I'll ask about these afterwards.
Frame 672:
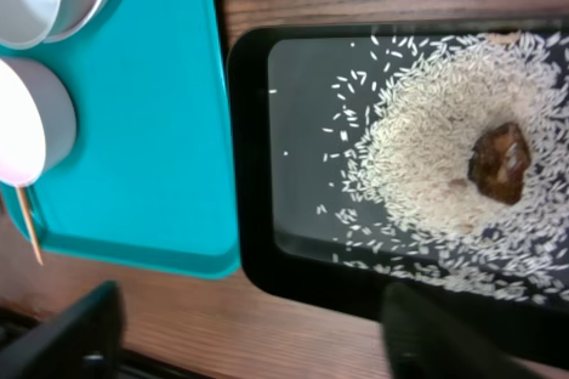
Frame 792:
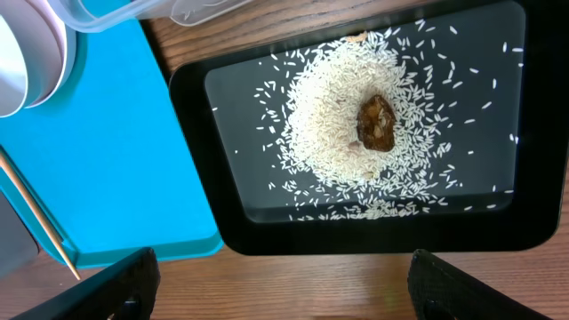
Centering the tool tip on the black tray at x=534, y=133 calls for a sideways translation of 7.2 in right.
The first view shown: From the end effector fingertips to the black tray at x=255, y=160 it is 7.7 in.
